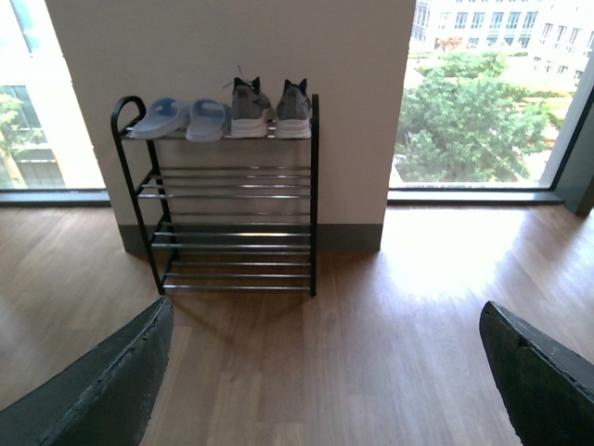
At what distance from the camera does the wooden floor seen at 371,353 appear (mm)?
947 millimeters.
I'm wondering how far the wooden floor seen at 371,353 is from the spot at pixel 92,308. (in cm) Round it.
83 centimeters.
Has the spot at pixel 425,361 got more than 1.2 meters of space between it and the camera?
No.
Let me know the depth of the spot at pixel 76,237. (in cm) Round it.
142 centimeters.
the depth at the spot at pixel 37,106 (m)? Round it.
1.35 meters.
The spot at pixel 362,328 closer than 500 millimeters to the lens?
No.
